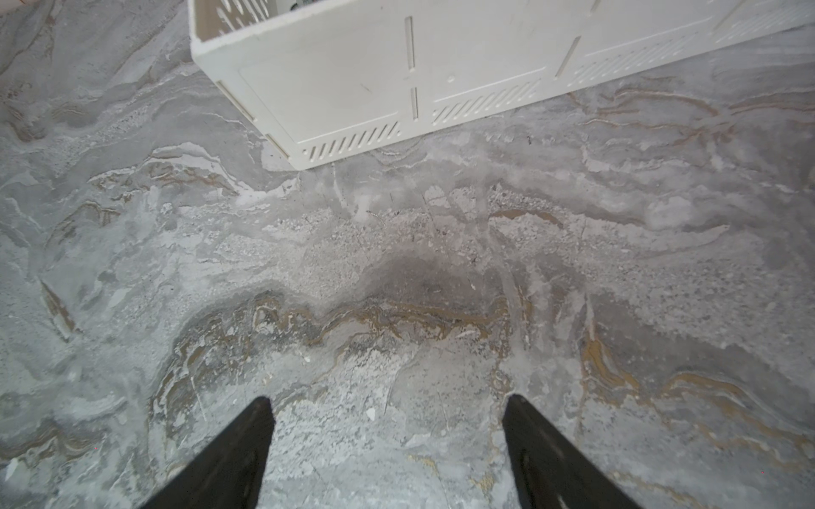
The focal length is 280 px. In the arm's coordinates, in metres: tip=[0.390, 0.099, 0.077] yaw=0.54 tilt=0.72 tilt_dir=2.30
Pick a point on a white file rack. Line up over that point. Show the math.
White file rack: pixel (352, 88)
Where the gripper would land: (412, 378)
Gap right in the picture ≈ -0.021 m
Gap up in the picture ≈ 0.128 m
Picture right, in the arm's axes = (cos(yaw), sin(yaw)) = (cos(0.54), sin(0.54)) = (0.858, 0.514)
Picture up, in the arm's axes = (-sin(yaw), cos(yaw)) = (-0.514, 0.858)
Move = gap right · picture right + gap up · picture up = -0.021 · (0.858, 0.514) + 0.128 · (-0.514, 0.858) = (-0.084, 0.099) m
New position = tip + move = (0.390, 0.099) + (-0.084, 0.099) = (0.306, 0.198) m
Length of the move = √((-0.084)² + 0.099²) = 0.130 m
Lined up already (within 0.02 m)? 0.130 ≥ 0.02, so no
